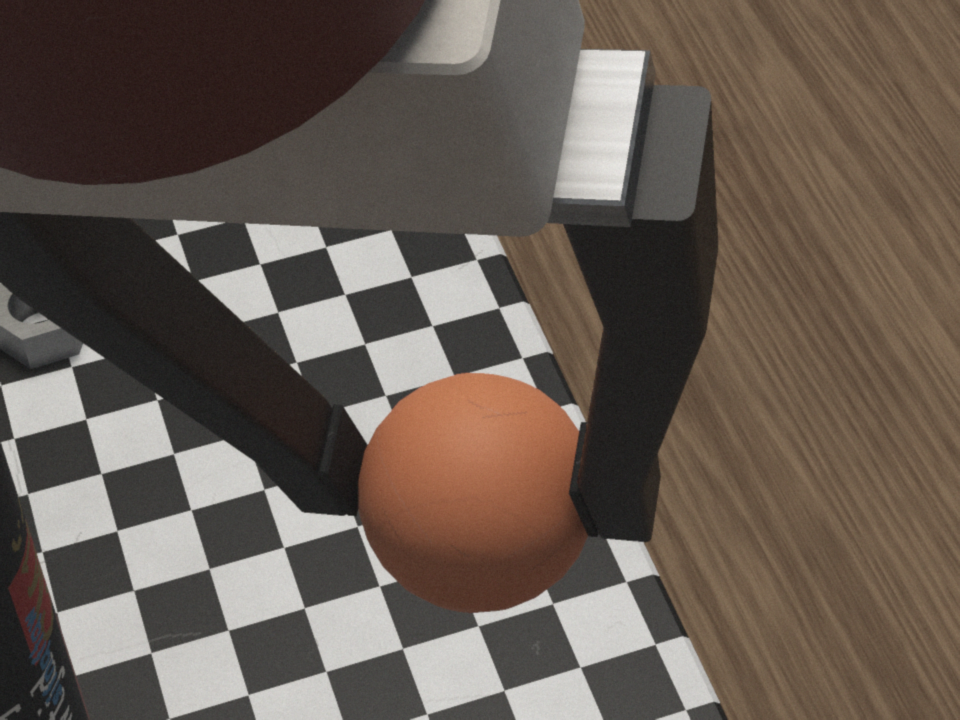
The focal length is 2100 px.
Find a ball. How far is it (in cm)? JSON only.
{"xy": [472, 493], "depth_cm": 35.6}
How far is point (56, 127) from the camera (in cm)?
21.0
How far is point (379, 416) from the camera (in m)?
0.607
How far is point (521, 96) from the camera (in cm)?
23.5
